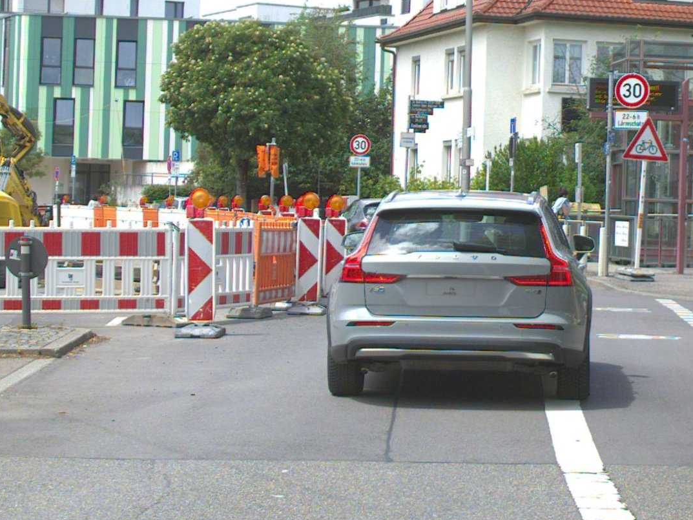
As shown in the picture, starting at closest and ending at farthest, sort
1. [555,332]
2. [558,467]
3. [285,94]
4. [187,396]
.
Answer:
[558,467]
[555,332]
[187,396]
[285,94]

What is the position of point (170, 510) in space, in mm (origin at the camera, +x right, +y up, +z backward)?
(-826, -1165, -10417)

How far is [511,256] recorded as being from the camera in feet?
47.8

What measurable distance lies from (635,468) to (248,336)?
1016cm

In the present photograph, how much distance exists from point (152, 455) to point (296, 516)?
7.90 feet

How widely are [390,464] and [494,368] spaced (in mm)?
2562

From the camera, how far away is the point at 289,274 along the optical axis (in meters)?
26.5

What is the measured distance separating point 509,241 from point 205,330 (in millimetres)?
7734

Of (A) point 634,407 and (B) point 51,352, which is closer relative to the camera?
(A) point 634,407

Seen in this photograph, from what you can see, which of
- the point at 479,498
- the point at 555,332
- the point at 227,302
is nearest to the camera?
the point at 479,498

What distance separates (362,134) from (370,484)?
64.6 meters

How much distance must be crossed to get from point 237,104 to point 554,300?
193 feet

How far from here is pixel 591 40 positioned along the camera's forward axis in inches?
2798

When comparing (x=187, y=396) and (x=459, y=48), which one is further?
(x=459, y=48)

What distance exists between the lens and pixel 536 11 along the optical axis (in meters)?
72.0

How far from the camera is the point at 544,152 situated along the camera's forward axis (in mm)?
60927

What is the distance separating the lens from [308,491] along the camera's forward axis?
11.0 meters

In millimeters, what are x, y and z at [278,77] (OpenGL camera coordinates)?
(-2227, 5991, -72933)

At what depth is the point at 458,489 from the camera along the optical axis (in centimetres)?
1120

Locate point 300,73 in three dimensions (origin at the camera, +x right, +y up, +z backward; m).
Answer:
(-1.51, 6.10, -72.97)

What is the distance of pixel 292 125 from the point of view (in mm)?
72569

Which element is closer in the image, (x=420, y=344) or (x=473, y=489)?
(x=473, y=489)

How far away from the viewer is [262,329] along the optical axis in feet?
75.6
